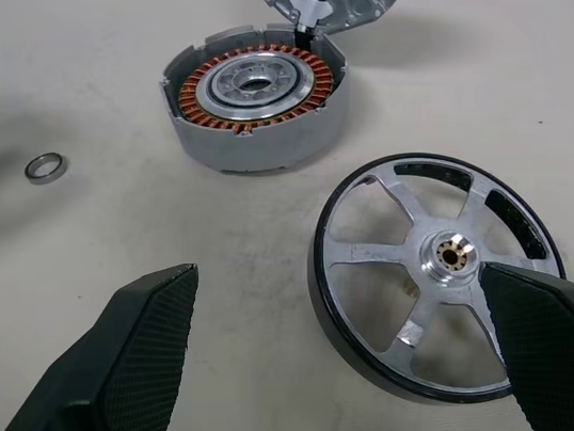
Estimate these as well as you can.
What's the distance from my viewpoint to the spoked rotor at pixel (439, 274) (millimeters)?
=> approx. 130 mm
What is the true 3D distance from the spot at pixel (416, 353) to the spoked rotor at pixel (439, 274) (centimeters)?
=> approx. 3 cm
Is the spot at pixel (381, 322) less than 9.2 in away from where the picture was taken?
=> yes
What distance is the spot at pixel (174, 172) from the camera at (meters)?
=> approx. 0.20 m
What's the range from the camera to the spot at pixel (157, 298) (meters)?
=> approx. 0.08 m
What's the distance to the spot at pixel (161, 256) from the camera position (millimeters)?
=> approx. 174 mm
